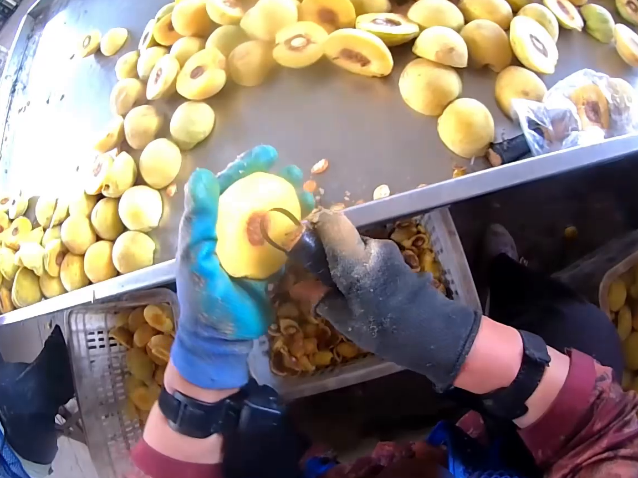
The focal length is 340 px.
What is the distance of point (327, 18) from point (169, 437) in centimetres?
46.9

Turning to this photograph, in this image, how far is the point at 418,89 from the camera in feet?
1.07

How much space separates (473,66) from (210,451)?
1.541 feet

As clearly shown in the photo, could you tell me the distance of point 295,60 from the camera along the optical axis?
0.36 metres

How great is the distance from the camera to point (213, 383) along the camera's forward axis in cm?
22.1

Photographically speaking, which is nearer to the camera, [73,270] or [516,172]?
[516,172]

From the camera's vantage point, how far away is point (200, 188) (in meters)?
0.20

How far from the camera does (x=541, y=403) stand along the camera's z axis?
17.9 cm

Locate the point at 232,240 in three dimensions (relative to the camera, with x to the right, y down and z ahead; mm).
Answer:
(-58, 1, 225)

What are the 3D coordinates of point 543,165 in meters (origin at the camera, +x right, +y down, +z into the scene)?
(0.212, -0.069, 0.264)

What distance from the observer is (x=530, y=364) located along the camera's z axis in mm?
186

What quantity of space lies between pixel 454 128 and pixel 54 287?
0.61 metres

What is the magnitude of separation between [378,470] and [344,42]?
42.6 centimetres

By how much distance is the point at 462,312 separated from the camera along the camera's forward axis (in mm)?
213

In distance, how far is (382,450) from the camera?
0.28 metres

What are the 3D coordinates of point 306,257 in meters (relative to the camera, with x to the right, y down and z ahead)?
(-0.008, 0.013, 0.229)

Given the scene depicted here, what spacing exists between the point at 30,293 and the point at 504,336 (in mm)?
660

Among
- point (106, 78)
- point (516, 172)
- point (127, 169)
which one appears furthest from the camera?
point (106, 78)

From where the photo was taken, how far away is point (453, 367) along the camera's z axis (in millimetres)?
192

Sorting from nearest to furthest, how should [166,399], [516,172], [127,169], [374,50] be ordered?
1. [166,399]
2. [516,172]
3. [374,50]
4. [127,169]

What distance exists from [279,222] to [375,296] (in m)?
0.09

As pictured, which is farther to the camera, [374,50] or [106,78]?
[106,78]
